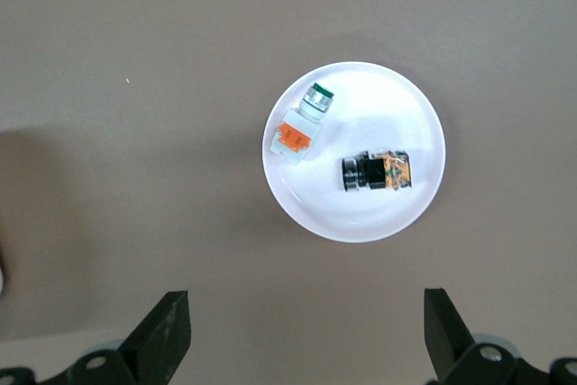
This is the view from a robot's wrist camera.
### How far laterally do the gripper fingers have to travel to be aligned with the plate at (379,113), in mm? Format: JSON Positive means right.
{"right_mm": 61}

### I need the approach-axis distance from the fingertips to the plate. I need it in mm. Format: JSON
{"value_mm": 254}

